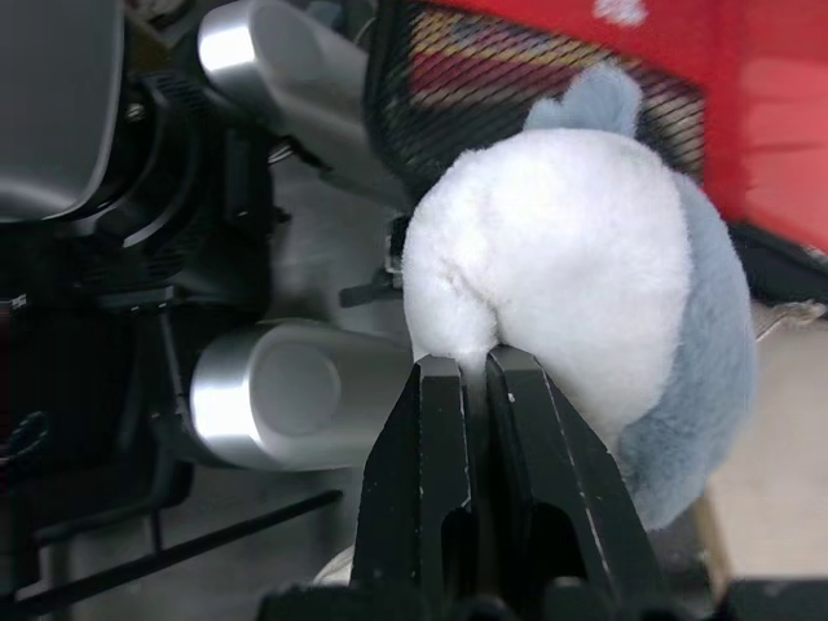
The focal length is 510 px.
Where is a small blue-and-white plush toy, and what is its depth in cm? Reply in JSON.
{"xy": [559, 246], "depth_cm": 9.1}
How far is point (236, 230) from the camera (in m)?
0.270
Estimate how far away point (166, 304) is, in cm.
26.2
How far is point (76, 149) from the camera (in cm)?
17.8
